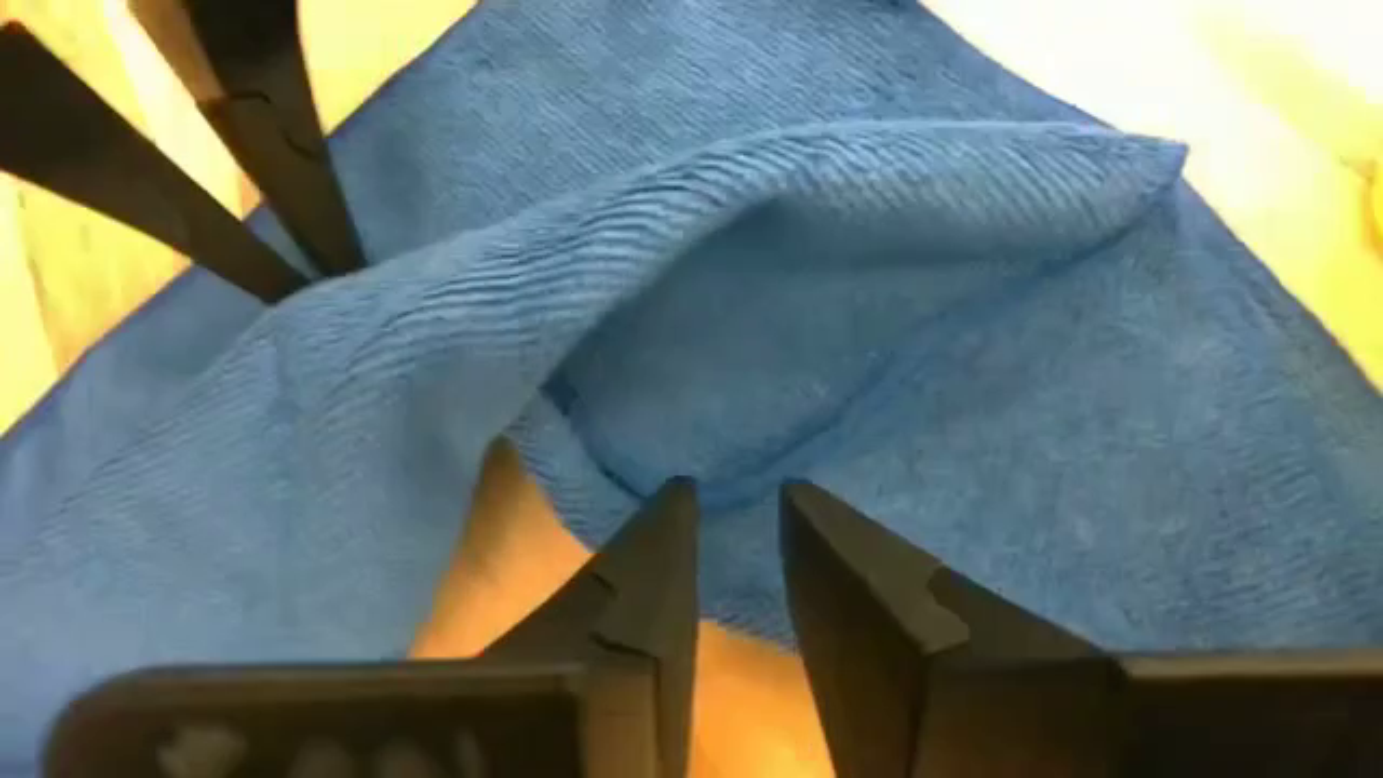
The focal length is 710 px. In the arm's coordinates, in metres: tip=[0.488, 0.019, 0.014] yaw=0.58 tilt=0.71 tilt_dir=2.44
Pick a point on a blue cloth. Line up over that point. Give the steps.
Blue cloth: pixel (781, 256)
Where the gripper would land: (770, 522)
Gap right in the picture ≈ 0.005 m
Gap up in the picture ≈ 0.044 m
Picture right, in the arm's axes = (cos(yaw), sin(yaw)) = (cos(0.58), sin(0.58)) = (0.836, 0.548)
Picture up, in the arm's axes = (-sin(yaw), cos(yaw)) = (-0.548, 0.836)
Move = gap right × picture right + gap up × picture up = 0.005 × (0.836, 0.548) + 0.044 × (-0.548, 0.836) = (-0.020, 0.040) m
Goal = tip + move = (0.488, 0.019) + (-0.020, 0.040) = (0.468, 0.059) m
Length of the move = √((-0.020)² + 0.040²) = 0.045 m
Lined up already (within 0.02 m)? 0.045 ≥ 0.02, so no
